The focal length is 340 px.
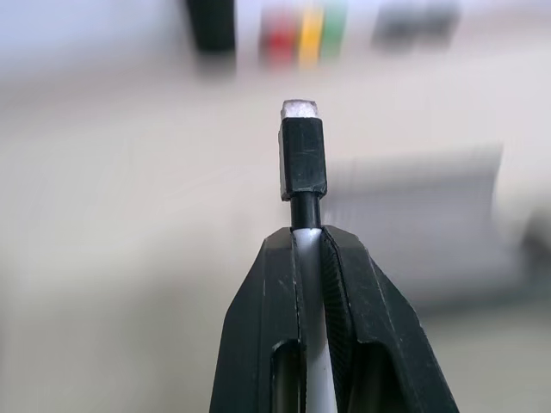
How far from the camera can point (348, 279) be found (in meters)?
0.069

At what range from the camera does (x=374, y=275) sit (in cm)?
7.0

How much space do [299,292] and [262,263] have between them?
0.040 feet

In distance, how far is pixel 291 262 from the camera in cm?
7.4

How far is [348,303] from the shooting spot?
64 millimetres

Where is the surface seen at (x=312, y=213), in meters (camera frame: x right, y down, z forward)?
(0.011, 0.001, 0.100)

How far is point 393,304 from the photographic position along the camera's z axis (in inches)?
2.58

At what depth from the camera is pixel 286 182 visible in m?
0.101

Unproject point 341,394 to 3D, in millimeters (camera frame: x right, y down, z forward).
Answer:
(13, 38, 69)

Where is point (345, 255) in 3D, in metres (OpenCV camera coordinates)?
(0.016, 0.011, 0.077)

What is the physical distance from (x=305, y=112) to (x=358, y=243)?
48mm

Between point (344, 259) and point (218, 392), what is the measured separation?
0.037 meters

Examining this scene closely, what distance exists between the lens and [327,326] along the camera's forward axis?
79 millimetres

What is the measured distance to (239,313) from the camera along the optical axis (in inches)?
2.56

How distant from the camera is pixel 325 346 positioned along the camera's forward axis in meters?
0.088
